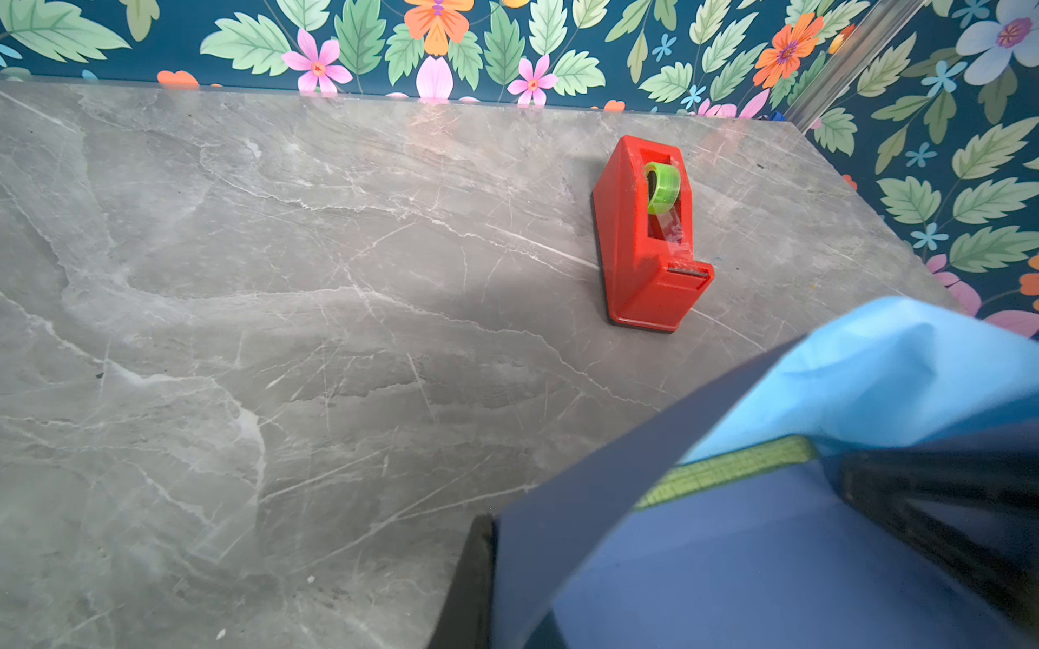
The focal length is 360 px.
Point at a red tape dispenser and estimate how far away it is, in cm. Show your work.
Position in the image: (646, 236)
Edge pixels: (639, 137), (666, 332)
Size in the image = √((666 − 639)² + (332 − 137)²) = 197 px
Physical size ≈ 16.4 cm
Depth = focal length × physical size / size in the image = 360 × 16.4 / 197 = 30.0 cm
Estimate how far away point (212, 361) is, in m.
0.23
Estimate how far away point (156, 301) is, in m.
0.24
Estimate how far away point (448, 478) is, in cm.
22.3
